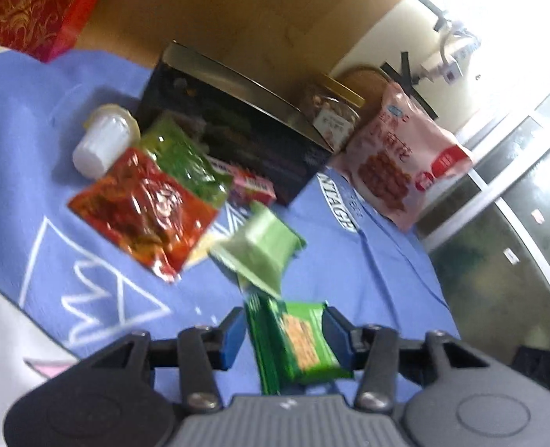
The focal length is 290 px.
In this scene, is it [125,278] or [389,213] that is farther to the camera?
[389,213]

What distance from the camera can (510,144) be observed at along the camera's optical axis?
555 mm

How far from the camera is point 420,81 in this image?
51.5 centimetres

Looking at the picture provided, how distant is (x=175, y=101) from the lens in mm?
213

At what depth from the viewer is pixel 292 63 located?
453 mm

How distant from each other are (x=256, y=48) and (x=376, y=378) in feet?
1.603

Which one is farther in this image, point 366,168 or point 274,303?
point 366,168

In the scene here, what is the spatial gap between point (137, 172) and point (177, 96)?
0.240 ft

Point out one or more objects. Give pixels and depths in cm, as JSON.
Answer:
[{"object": "white cup", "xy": [101, 138], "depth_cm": 17.2}, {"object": "pink box", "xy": [250, 183], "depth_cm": 27.3}, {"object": "green cracker packet", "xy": [300, 344], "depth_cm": 16.4}, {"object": "black box", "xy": [237, 133], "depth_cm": 25.1}, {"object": "pale green packet", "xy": [262, 248], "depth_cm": 22.2}, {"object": "nut jar", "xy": [332, 111], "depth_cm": 43.5}]

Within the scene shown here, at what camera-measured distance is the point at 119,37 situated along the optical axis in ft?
1.083

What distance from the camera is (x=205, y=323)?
6.54 inches

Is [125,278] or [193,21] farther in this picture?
[193,21]

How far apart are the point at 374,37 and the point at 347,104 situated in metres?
0.167

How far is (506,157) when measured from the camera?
55.8cm

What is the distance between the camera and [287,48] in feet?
1.401

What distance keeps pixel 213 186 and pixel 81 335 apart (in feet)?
0.509

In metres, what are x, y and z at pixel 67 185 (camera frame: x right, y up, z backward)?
(-0.142, 0.028, -0.159)

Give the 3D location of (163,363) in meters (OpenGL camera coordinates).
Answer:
(-0.038, -0.045, -0.083)
